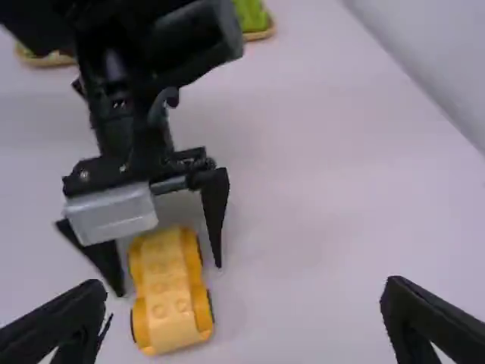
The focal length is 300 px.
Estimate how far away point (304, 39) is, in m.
0.48
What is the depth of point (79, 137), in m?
0.34
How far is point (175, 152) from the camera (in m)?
0.22
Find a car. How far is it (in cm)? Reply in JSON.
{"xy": [167, 288], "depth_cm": 21.8}
